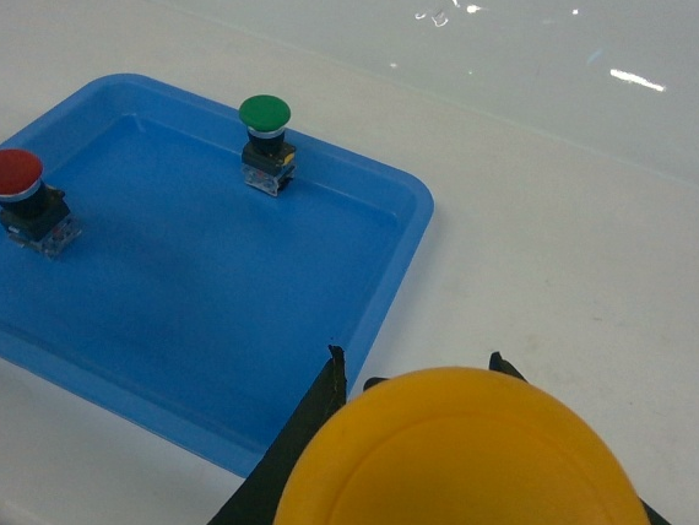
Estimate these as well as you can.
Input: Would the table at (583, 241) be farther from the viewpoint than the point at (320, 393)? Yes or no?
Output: yes
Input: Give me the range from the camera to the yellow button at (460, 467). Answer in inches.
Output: Roughly 2.5 inches from the viewpoint.
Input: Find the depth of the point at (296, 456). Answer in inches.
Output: That's 2.8 inches.
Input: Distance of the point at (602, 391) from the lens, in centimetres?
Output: The depth is 34.1 centimetres.
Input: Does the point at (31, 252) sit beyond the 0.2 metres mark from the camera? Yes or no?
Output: yes
